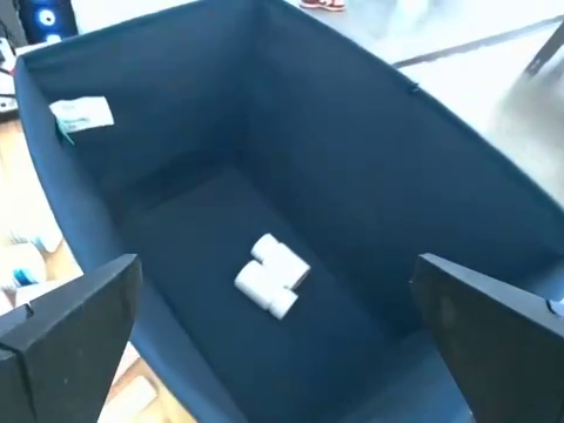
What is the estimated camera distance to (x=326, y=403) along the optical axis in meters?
0.42

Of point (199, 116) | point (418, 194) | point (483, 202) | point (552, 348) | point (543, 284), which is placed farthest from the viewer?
point (199, 116)

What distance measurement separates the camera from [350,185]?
18.06 inches

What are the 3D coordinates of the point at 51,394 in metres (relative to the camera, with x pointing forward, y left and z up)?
(0.062, 0.040, -0.032)

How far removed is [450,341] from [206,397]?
0.17 meters

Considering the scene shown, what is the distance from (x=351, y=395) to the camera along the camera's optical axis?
0.43 m

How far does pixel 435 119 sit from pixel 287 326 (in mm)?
279

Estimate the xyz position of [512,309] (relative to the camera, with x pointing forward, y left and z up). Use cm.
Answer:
(7.6, -4.4, -1.9)

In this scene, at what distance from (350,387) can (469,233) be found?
216mm

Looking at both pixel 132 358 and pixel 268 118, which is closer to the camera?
pixel 132 358

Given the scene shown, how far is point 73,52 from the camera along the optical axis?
313mm

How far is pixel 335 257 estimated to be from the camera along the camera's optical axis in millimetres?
509

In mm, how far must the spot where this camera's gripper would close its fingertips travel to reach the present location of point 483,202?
284

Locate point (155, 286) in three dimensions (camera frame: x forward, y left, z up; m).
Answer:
(0.456, 0.154, -0.091)

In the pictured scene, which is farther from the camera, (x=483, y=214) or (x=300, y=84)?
(x=300, y=84)

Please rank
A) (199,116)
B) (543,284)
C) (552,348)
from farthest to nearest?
(199,116) > (543,284) > (552,348)

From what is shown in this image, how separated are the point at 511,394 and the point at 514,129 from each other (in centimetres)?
254.1

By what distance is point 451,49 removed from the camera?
8.621 feet

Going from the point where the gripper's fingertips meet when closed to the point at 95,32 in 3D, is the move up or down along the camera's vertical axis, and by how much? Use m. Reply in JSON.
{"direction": "up", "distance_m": 0.174}

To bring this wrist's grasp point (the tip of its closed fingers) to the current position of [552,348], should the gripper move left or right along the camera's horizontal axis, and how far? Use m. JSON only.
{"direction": "right", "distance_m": 0.044}

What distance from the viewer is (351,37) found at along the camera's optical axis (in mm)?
2544

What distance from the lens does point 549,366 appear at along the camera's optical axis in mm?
70

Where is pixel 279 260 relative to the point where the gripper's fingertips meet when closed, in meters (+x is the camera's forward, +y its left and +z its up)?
(0.359, 0.006, -0.041)

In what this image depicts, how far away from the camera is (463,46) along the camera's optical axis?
2685mm

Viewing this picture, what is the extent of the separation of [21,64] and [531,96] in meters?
2.84

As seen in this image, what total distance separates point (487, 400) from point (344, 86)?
15.16 inches

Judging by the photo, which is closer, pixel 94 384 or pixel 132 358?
pixel 94 384
